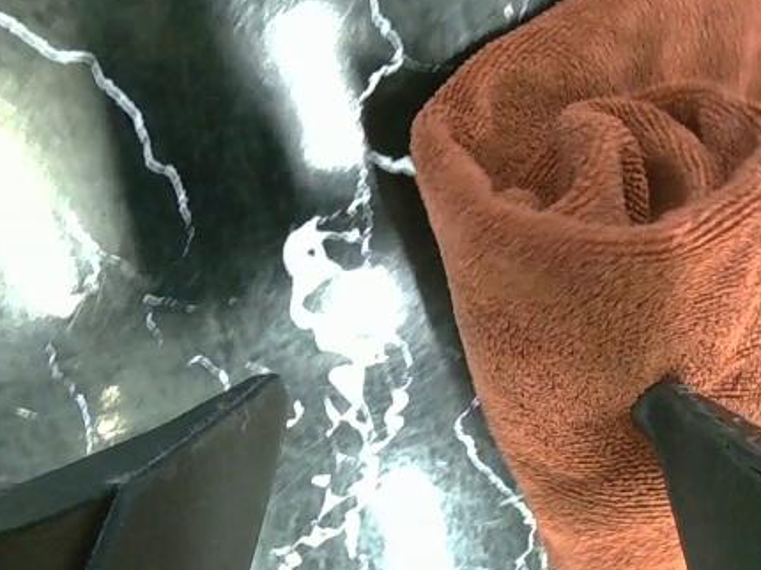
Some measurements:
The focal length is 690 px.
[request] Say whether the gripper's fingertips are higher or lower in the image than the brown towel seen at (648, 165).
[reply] lower
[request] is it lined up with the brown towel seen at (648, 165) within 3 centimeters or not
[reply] no
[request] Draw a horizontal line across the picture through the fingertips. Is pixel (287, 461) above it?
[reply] no
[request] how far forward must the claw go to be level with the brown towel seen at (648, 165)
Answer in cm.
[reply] 3.0
